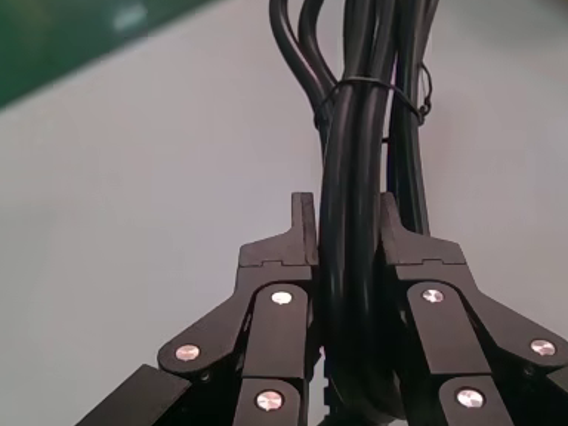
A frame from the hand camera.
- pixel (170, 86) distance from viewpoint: 36.1cm
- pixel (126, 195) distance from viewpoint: 31.3cm
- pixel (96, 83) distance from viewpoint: 38.5cm
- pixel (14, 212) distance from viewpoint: 33.0cm
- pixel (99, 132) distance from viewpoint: 35.2cm
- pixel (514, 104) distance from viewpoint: 27.6cm
